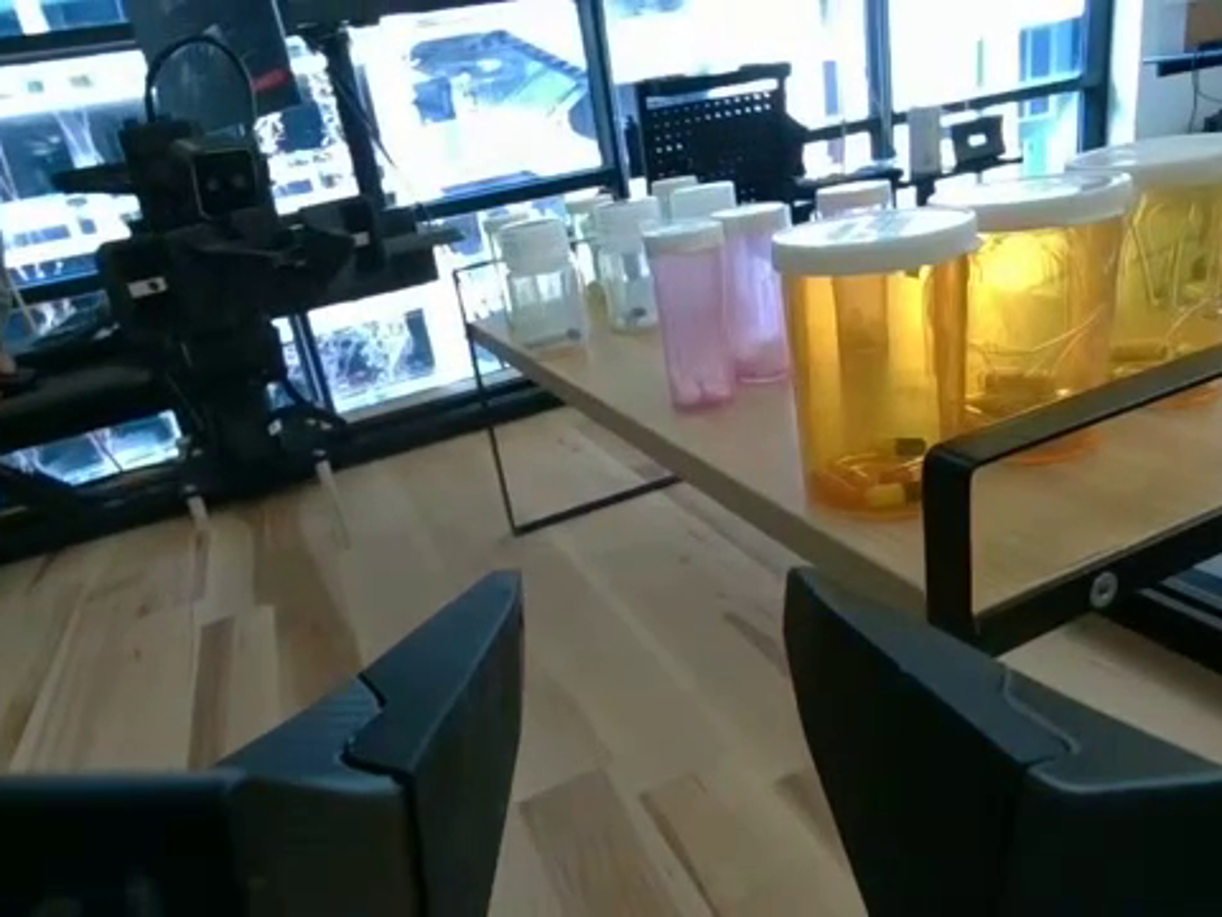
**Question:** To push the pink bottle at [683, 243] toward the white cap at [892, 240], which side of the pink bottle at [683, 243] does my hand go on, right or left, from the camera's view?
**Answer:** left

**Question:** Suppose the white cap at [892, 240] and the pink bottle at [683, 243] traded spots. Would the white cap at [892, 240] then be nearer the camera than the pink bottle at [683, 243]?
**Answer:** no

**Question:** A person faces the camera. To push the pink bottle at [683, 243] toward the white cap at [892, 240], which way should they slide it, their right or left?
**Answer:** left

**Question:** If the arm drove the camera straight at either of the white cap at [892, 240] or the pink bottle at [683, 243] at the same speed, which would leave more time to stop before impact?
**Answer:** the pink bottle

